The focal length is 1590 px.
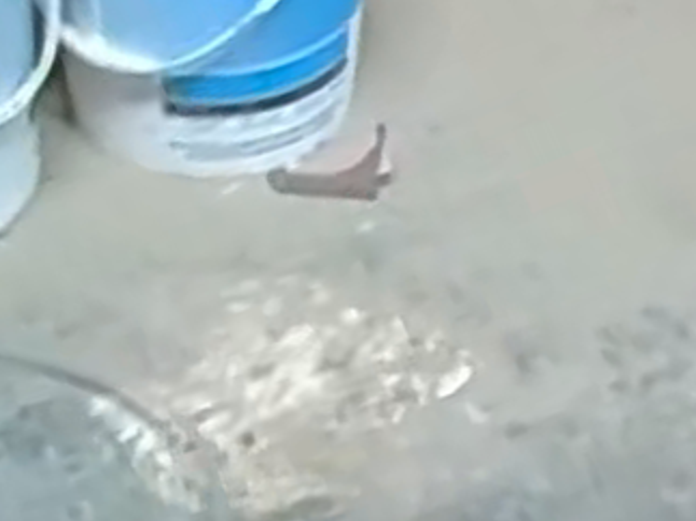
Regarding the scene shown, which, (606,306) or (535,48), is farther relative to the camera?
(535,48)

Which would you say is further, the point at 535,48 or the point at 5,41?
the point at 535,48

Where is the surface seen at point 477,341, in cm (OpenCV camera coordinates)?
(10.5, 6.5, 130.1)

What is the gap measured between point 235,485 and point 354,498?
8.9cm

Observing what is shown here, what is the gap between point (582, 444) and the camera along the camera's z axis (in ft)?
4.02

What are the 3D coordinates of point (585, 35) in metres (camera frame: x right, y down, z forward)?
(0.246, -0.234, 1.652)

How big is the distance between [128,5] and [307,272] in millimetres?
272

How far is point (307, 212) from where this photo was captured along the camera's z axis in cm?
142.0

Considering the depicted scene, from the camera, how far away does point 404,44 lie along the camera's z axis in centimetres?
154.9

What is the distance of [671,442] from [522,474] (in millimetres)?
123

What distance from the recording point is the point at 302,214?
4.655 ft

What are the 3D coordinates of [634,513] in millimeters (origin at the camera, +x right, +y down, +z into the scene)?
(208, 184, 1184)

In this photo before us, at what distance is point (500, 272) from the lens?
4.436 ft

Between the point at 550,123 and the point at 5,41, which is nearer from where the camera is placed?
the point at 5,41

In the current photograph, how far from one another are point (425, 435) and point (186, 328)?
0.738 ft

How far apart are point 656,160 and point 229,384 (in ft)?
1.61

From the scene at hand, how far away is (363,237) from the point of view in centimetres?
138.4

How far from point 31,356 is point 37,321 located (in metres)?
0.04

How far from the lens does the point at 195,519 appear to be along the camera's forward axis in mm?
1162

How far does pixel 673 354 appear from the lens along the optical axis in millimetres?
1303

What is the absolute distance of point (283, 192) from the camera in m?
1.44
